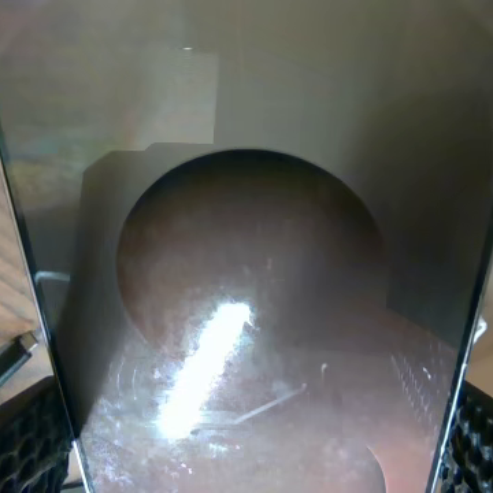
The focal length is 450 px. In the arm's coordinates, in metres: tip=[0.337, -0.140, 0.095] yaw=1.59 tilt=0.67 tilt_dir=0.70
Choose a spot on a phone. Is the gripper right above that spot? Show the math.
Phone: pixel (256, 148)
Where the gripper would land: (253, 404)
Offset right in the picture: about 0.011 m
Offset up in the picture: about 0.050 m
Picture right, in the arm's axes = (cos(yaw), sin(yaw)) = (cos(1.59), sin(1.59)) = (-0.019, 1.000)
Picture up, in the arm's axes = (-sin(yaw), cos(yaw)) = (-1.000, -0.019)
Move = offset right * picture right + offset up * picture up = 0.011 * (-0.019, 1.000) + 0.050 * (-1.000, -0.019) = (-0.050, 0.010) m
New position = tip + move = (0.337, -0.140) + (-0.050, 0.010) = (0.287, -0.130) m
Distance to move = sqrt((-0.050)^2 + 0.010^2) = 0.051 m
Lined up (within 0.02 m)? 0.051 >= 0.02, so no
